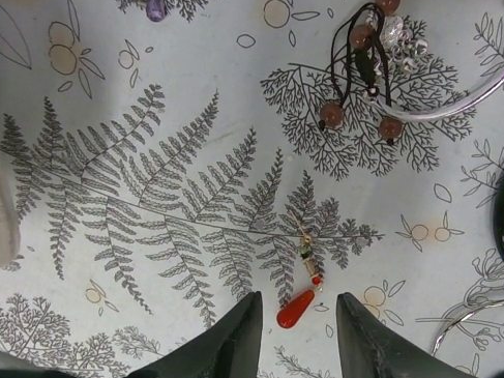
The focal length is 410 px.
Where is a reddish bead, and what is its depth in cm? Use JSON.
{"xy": [294, 309], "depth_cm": 17.7}
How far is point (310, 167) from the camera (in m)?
0.16
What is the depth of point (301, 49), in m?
0.14
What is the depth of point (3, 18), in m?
0.14
